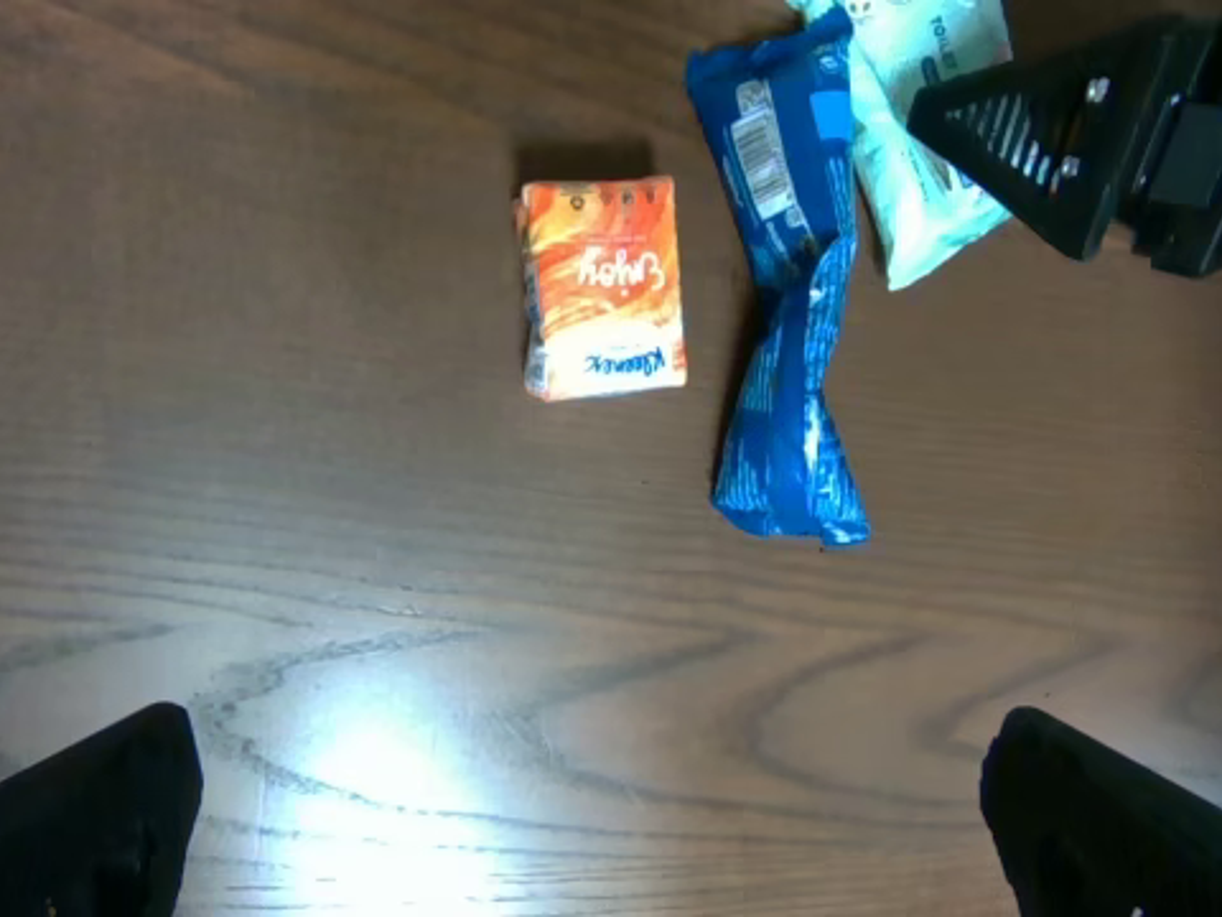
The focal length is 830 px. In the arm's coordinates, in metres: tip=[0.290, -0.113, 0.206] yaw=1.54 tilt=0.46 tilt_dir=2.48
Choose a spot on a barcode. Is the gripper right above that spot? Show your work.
Barcode: at (759, 143)
Going straight down, the gripper lands at: (418, 499)
Offset right in the image ≈ 0.115 m
Offset up in the image ≈ 0.128 m
Image right, in the arm's axes = (cos(yaw), sin(yaw)) = (cos(1.54), sin(1.54)) = (0.031, 1.000)
Image up, in the arm's axes = (-sin(yaw), cos(yaw)) = (-1.000, 0.031)
Move = offset right · image right + offset up · image up = 0.115 · (0.031, 1.000) + 0.128 · (-1.000, 0.031) = (-0.124, 0.119) m
New position = tip + move = (0.290, -0.113) + (-0.124, 0.119) = (0.166, 0.006) m
Length of the move = √((-0.124)² + 0.119²) = 0.172 m
Lined up (within 0.02 m)? 0.172 ≥ 0.02, so no
